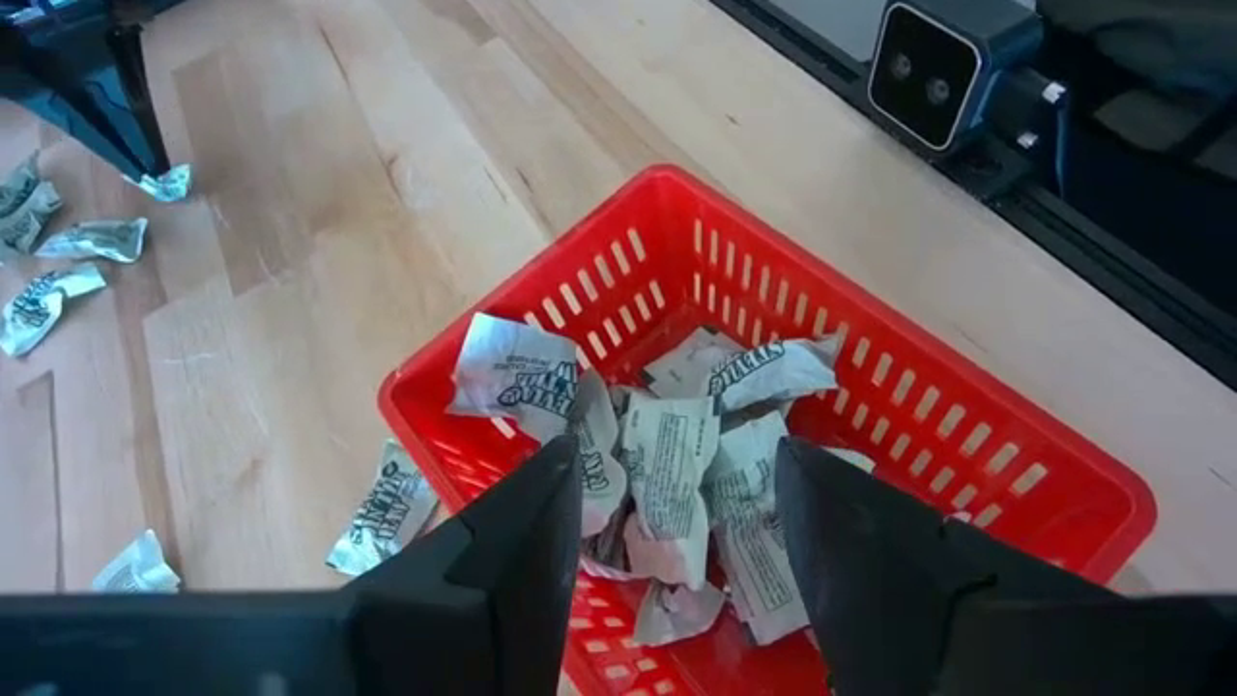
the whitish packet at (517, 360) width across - 0.04 meters.
